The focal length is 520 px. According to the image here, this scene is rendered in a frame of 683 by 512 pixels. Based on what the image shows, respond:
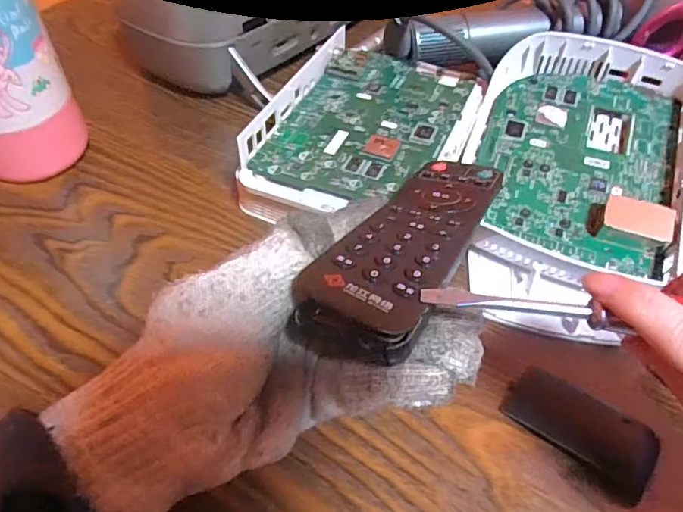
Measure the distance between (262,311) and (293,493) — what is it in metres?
0.102

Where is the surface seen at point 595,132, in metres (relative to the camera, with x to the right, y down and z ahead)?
(0.175, -0.086, 0.361)

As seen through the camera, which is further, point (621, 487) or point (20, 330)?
point (20, 330)

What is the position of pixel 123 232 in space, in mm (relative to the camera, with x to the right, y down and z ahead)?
(-136, -14, 326)

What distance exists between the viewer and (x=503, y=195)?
1.081 ft

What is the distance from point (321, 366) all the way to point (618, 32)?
0.374 metres

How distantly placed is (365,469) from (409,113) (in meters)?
0.227

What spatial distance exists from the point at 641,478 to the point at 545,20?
1.084 feet

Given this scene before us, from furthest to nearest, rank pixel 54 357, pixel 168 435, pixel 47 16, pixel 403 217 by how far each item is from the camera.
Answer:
pixel 47 16 > pixel 54 357 > pixel 403 217 > pixel 168 435

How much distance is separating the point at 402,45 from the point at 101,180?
244 millimetres

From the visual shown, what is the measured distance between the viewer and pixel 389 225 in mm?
228

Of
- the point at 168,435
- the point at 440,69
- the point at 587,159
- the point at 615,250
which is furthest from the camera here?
the point at 440,69

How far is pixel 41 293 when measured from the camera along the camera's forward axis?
0.294 m

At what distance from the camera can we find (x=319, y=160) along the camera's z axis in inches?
12.56

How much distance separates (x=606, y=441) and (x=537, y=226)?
0.127m

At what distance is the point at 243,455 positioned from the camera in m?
0.191

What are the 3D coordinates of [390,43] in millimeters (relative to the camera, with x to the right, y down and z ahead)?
(39, -167, 411)

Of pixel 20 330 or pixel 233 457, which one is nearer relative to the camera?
pixel 233 457

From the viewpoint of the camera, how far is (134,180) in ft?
1.170

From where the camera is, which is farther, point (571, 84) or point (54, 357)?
point (571, 84)

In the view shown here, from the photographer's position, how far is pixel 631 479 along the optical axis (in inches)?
9.53

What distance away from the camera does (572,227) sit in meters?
0.316

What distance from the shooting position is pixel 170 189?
1.156 ft
